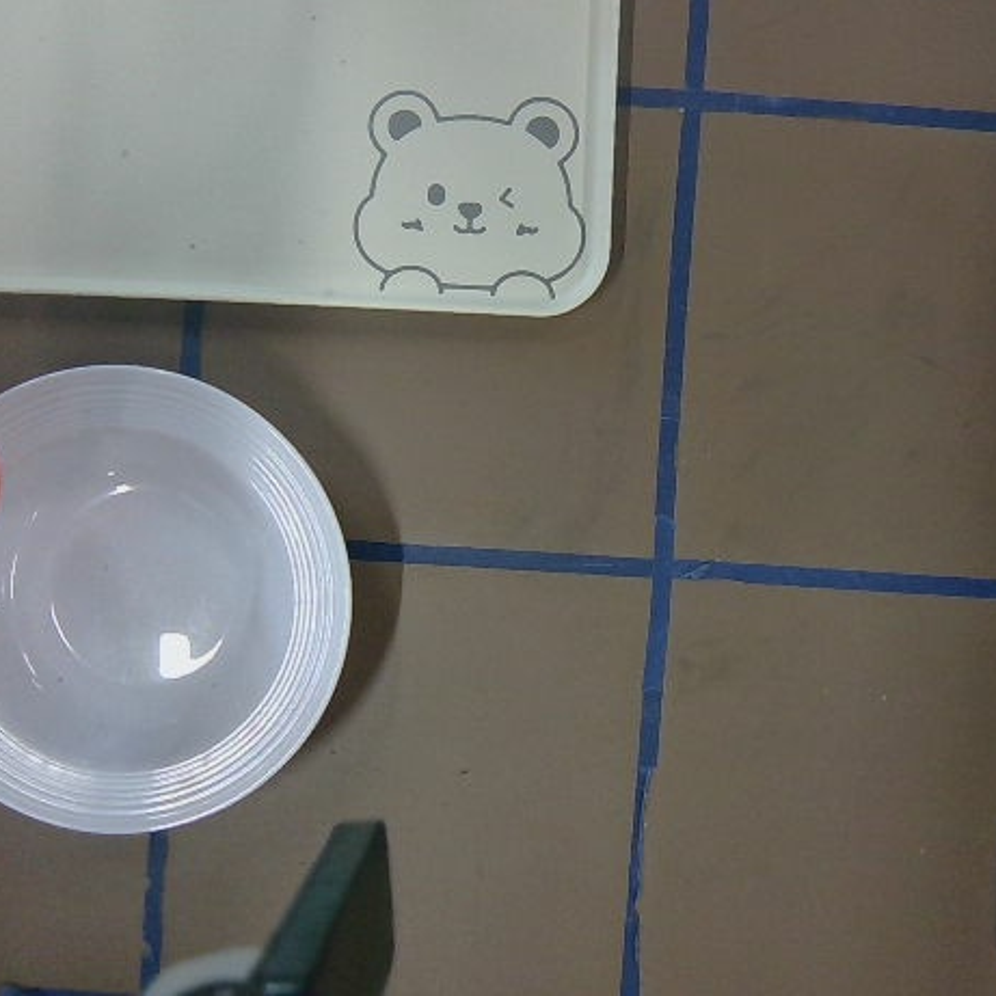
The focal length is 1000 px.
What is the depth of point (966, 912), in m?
0.521
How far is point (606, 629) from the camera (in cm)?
51.4
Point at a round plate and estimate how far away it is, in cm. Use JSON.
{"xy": [130, 644], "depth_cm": 50.4}
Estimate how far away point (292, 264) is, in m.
0.506
